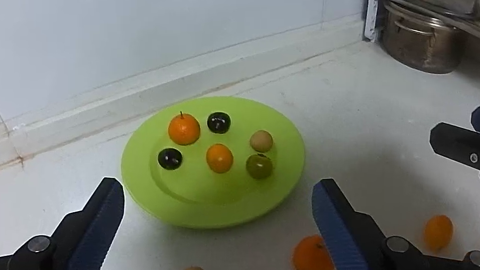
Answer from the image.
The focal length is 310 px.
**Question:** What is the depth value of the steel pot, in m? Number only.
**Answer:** 0.480

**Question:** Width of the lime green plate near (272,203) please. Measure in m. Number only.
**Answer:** 0.214

